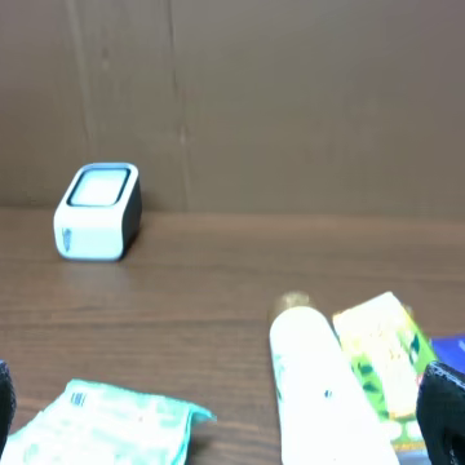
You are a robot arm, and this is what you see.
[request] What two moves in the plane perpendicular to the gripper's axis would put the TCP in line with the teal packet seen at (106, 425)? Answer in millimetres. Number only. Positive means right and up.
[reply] -71, -161
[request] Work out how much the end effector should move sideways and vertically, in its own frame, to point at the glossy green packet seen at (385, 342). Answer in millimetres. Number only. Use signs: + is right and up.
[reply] 122, -125
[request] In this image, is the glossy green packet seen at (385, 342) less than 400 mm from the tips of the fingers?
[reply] yes
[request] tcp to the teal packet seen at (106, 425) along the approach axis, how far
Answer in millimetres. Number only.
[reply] 125
